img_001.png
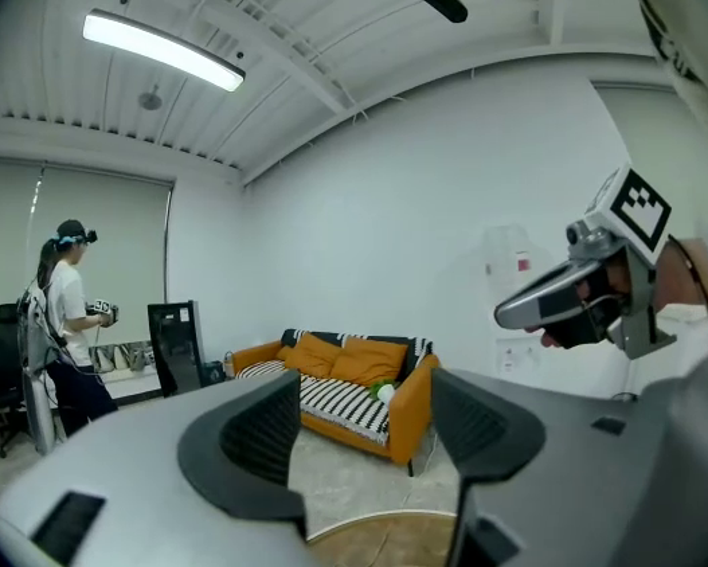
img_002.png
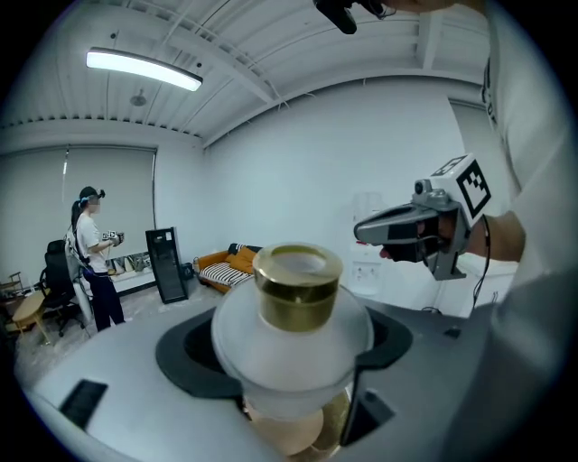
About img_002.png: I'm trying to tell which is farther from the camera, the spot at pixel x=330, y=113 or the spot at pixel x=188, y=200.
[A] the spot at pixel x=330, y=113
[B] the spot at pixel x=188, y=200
[B] the spot at pixel x=188, y=200
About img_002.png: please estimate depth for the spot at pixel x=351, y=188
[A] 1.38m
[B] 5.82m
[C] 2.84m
[A] 1.38m
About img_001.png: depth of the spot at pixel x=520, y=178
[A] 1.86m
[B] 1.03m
[B] 1.03m
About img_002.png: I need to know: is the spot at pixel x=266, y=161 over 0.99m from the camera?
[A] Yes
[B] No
[A] Yes
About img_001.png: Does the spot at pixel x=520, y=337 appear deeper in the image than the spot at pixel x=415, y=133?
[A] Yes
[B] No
[B] No
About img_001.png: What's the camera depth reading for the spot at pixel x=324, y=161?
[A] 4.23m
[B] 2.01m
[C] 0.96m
[B] 2.01m
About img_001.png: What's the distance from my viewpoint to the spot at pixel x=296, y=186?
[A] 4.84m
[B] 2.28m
[B] 2.28m
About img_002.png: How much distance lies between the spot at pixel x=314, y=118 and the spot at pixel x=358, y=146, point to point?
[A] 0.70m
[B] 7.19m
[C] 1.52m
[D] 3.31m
[A] 0.70m
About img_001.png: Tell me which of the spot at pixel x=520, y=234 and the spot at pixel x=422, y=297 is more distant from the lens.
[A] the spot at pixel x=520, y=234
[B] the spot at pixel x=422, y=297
[B] the spot at pixel x=422, y=297
